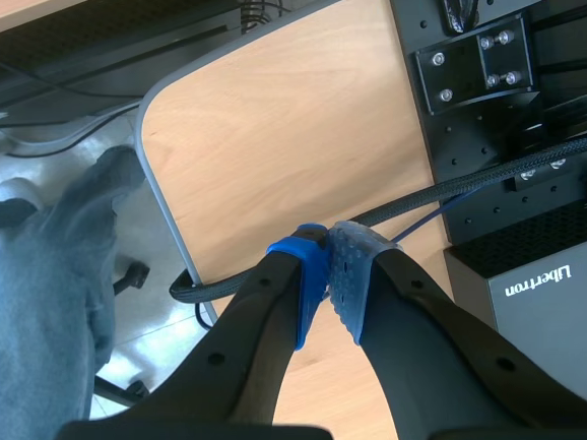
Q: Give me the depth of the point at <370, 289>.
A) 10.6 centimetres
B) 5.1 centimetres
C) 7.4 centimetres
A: A)
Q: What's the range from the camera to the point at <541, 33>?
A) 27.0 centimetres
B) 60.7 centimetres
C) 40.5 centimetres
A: A)
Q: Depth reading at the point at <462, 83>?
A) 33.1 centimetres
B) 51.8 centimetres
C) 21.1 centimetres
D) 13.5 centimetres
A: A)
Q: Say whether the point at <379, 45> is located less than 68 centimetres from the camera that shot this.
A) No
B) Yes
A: B)
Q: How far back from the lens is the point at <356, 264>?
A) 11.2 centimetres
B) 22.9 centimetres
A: A)
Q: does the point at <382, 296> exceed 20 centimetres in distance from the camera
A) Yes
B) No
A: B)
